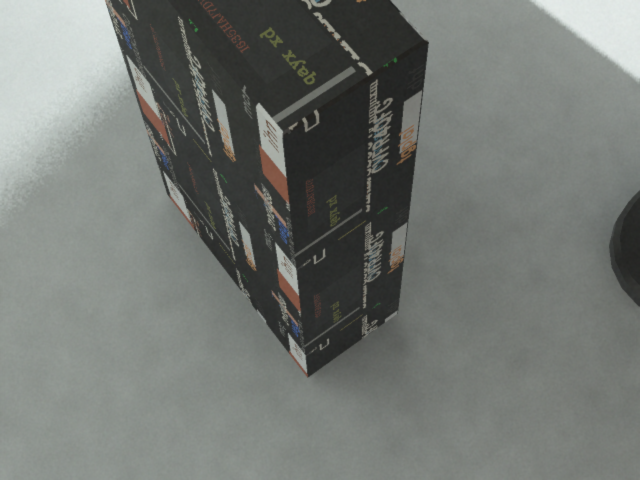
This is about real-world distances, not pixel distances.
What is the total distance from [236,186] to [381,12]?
7.5cm

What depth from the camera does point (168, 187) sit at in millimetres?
409

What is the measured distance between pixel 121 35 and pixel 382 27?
9.9cm

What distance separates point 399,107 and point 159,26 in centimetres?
6.0

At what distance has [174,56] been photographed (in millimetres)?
281

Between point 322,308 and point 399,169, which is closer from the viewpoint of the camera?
point 399,169

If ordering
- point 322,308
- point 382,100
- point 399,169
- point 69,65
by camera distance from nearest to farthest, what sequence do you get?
point 382,100 → point 399,169 → point 322,308 → point 69,65

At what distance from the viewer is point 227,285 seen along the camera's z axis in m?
0.41

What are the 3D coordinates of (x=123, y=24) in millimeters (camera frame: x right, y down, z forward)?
(-52, -57, 310)

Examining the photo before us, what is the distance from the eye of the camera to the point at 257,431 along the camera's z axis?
1.270ft

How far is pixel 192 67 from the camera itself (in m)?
0.27

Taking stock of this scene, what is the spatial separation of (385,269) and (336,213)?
6.5cm

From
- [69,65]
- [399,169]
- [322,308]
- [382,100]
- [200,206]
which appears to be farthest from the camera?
[69,65]

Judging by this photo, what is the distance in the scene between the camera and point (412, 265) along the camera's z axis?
41.0 cm

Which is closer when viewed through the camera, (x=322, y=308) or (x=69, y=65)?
(x=322, y=308)

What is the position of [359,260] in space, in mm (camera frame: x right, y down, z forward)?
(11, 6, 332)

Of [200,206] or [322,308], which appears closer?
[322,308]

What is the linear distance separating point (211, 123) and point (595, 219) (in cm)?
17.8

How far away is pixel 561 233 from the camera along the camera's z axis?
41.3cm

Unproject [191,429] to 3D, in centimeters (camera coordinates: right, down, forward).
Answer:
(-4.2, 6.2, 38.8)

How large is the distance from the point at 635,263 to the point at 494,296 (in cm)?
4.8

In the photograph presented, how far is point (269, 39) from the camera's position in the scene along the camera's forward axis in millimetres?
249

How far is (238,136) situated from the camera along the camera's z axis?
10.74 inches
